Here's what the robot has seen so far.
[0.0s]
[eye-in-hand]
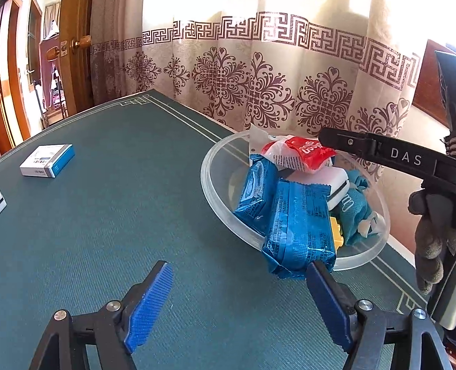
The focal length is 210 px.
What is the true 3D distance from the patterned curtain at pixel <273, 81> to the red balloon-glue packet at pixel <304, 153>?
Approximately 147 mm
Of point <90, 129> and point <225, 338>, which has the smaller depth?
Point <225, 338>
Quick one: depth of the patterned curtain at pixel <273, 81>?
Approximately 273 mm
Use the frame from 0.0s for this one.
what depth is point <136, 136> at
Approximately 328 mm
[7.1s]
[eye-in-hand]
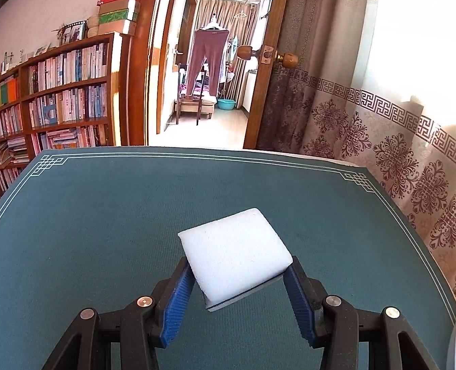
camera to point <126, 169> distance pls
Approximately 306 mm
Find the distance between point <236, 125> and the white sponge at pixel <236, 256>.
Approximately 3175 mm
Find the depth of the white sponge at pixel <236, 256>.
Approximately 99 mm
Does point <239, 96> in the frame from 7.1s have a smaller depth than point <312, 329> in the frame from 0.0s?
No
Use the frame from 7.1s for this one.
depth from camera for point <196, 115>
Approximately 3248 mm
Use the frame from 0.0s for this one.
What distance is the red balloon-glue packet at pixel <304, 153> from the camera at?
Approximately 191 mm
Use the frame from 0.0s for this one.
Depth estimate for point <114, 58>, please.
Approximately 743 mm
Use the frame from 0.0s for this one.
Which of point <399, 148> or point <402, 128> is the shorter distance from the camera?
Point <399, 148>
